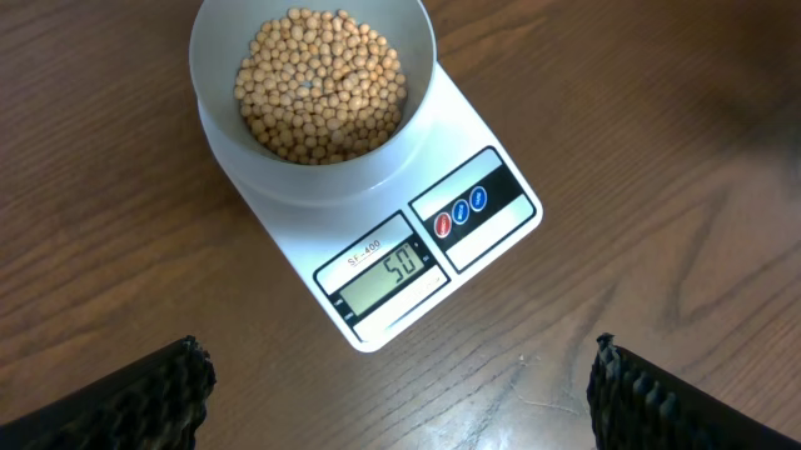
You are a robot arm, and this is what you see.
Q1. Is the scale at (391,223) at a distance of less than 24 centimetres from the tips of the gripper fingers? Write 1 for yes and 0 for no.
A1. 1

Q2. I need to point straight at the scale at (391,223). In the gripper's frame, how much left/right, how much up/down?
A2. left: 0.7 centimetres, then down: 3.7 centimetres

